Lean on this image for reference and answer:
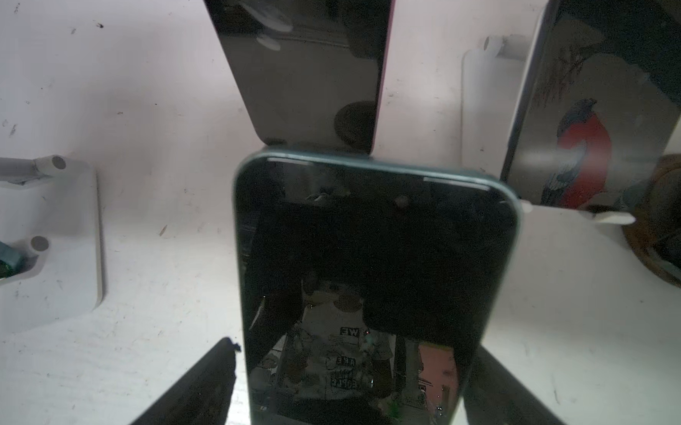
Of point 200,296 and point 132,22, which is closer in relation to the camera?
point 200,296

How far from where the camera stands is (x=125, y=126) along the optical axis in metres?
0.217

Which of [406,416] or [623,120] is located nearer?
[406,416]

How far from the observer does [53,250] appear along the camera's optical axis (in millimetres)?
196

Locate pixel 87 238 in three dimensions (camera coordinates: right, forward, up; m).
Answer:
(-0.186, 0.197, -0.018)

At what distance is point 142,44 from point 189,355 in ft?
0.810

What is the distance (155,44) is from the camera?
0.750 ft

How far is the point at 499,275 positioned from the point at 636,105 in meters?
0.132

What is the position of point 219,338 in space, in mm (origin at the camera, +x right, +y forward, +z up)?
(-84, 187, -82)

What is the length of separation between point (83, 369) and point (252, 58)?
0.748ft

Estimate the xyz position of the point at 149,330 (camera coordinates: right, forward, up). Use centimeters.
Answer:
(-13.4, 19.0, -7.8)

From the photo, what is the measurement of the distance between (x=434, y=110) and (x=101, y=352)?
0.297 m

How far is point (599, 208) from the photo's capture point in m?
0.135

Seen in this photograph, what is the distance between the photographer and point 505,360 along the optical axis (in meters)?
0.173

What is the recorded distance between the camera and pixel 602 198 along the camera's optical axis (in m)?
0.133

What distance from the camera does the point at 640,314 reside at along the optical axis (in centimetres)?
17.4

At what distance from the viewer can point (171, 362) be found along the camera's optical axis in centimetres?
18.6

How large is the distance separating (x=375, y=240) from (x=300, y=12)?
83mm

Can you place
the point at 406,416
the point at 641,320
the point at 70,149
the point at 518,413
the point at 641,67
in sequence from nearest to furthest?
the point at 518,413 → the point at 406,416 → the point at 641,67 → the point at 641,320 → the point at 70,149

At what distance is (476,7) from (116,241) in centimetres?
34.7

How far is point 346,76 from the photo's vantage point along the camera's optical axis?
0.112 meters

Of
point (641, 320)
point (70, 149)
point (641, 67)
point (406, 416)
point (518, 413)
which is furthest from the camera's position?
point (70, 149)

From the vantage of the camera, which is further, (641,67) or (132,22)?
(132,22)
